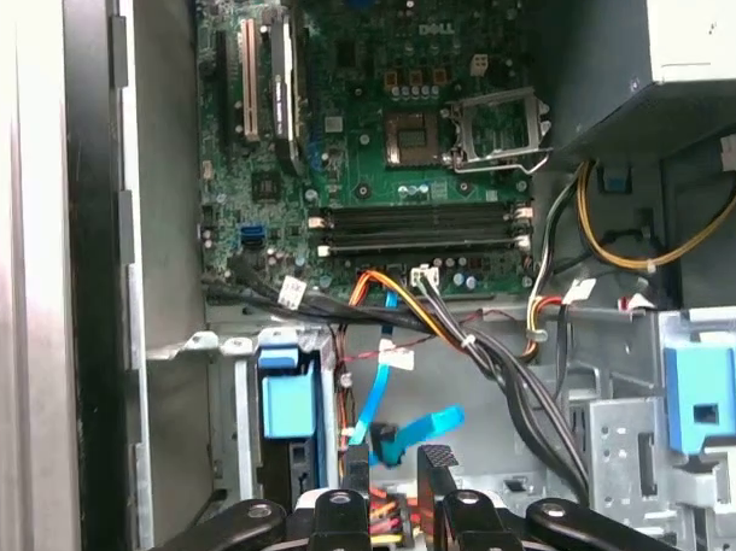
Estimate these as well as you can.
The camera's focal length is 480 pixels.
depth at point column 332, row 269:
13.9 in
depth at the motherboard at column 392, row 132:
14.1 in
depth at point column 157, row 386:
10.7 in
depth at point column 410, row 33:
14.2 in
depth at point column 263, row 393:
8.3 in
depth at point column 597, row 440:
8.2 in
